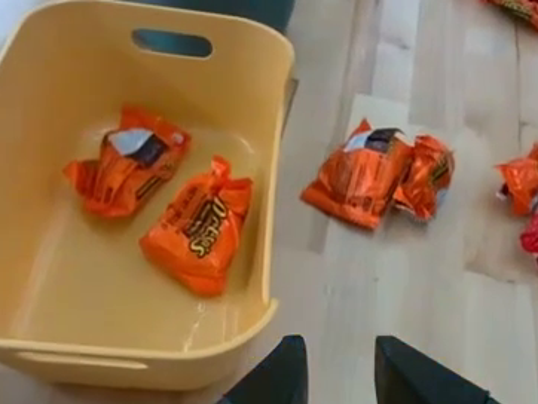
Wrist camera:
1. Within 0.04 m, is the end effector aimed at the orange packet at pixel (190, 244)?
No.
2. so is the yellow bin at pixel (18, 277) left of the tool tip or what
Yes.
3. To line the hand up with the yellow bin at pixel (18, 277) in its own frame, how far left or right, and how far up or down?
Left 6.1 in and down 1.2 in.
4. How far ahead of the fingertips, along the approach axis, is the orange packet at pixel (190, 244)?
5.8 in.
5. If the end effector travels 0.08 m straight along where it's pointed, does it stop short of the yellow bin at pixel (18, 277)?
Yes.
